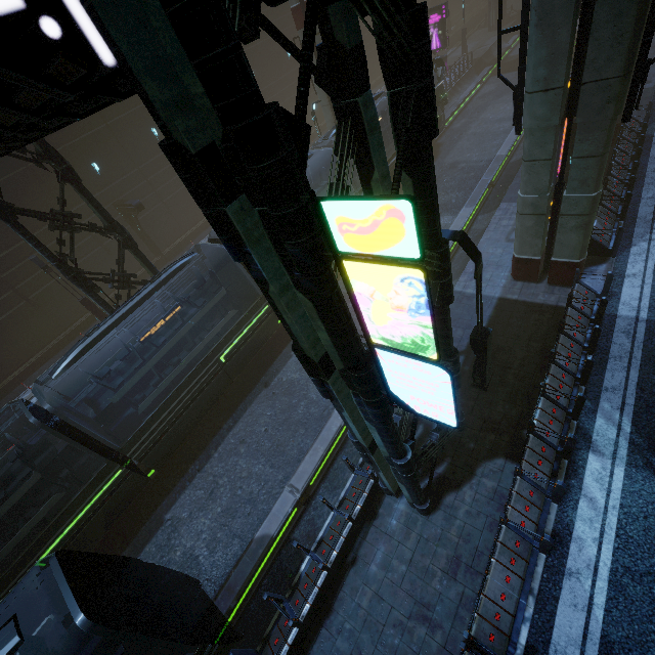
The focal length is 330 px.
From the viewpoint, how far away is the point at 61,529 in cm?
1034

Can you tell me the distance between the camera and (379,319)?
3283 millimetres

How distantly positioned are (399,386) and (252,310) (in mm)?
11276

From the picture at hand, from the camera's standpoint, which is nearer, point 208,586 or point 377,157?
point 377,157

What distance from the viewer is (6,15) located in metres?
2.35

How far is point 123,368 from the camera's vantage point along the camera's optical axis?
12445mm

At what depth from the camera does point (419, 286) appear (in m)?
2.62

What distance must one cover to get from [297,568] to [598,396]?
389 inches

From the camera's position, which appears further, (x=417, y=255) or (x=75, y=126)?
(x=75, y=126)

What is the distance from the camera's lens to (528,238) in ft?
38.0

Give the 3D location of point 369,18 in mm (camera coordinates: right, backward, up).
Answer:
(5475, -42219, 39778)

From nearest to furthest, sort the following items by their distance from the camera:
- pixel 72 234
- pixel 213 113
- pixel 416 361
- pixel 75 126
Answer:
pixel 213 113 < pixel 416 361 < pixel 72 234 < pixel 75 126

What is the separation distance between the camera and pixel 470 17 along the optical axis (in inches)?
2058

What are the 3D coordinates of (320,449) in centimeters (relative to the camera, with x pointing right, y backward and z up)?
(-23, -1142, -427)

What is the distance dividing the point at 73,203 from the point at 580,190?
28.9 m

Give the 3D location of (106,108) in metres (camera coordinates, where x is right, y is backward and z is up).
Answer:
(-15.52, -23.05, 15.38)

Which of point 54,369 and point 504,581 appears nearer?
point 504,581

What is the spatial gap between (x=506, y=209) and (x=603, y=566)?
14.8 meters

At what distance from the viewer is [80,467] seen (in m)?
12.3

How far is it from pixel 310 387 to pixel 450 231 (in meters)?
9.18

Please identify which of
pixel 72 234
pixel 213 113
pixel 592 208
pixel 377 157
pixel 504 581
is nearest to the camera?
pixel 213 113

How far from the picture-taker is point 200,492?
1269 centimetres

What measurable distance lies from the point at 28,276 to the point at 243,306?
17.1m
